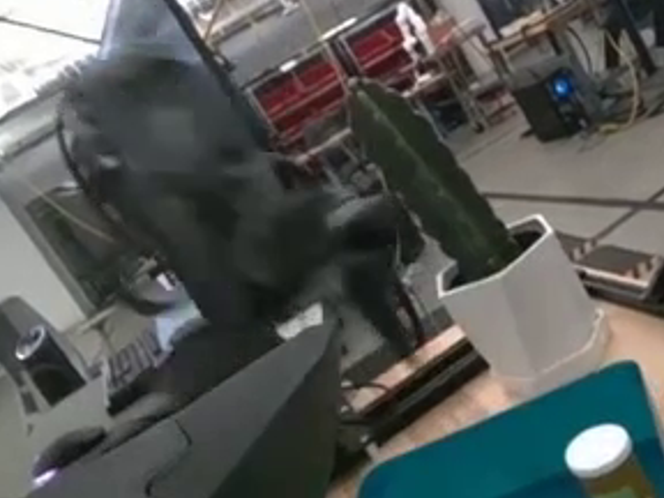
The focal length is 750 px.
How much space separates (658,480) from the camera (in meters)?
0.521

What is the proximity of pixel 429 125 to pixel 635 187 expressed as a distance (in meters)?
3.035

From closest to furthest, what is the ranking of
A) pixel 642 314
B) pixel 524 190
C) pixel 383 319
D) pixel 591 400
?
pixel 383 319
pixel 591 400
pixel 642 314
pixel 524 190

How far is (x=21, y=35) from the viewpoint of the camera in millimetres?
4075

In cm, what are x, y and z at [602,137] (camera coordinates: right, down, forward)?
(166.9, -68.7, 440.0)

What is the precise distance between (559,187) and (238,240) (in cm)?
388.3

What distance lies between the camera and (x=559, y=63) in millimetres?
4532

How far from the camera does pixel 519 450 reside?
1.985 feet

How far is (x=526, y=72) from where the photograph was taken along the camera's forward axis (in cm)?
468.4

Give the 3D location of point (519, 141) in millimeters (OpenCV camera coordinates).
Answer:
(1384, -786, 5324)

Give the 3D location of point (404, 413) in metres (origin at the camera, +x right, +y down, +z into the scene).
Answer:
(0.083, 0.183, 0.834)

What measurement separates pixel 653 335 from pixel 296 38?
4318 millimetres

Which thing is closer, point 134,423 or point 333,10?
point 134,423

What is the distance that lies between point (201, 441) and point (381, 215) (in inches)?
15.53

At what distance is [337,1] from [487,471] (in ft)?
14.635

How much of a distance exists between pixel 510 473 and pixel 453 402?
20.9 centimetres

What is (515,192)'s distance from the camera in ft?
14.482

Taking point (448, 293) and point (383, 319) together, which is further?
point (448, 293)

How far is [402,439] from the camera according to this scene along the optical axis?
0.814 m

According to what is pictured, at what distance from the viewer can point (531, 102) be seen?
4.750 m

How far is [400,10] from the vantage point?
476.8 centimetres

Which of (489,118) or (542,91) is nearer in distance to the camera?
(542,91)

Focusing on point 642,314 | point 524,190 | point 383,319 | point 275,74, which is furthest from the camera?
point 275,74
